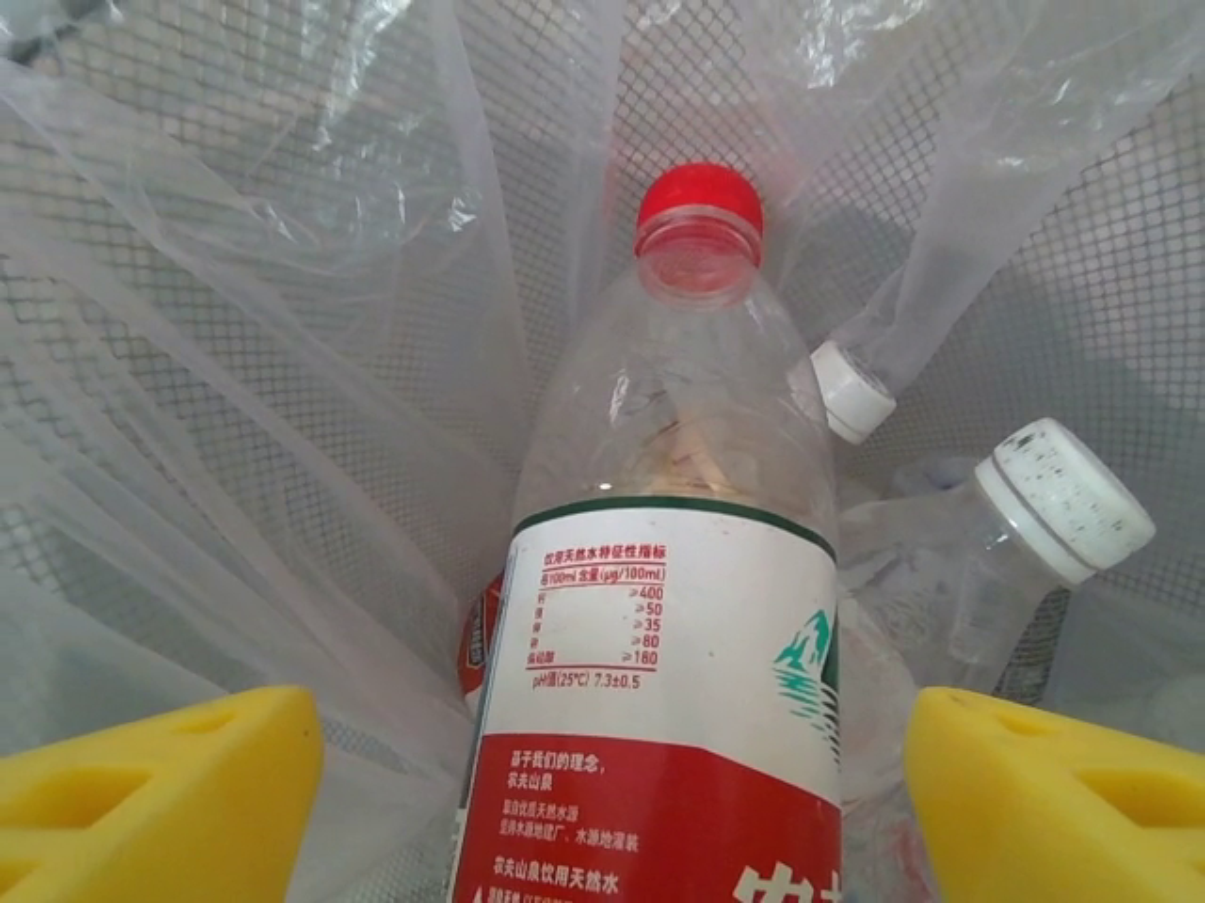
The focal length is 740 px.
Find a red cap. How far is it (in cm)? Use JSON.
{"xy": [691, 183], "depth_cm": 17.1}
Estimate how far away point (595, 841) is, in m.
0.096
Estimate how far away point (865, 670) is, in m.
0.164
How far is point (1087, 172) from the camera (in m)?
0.141
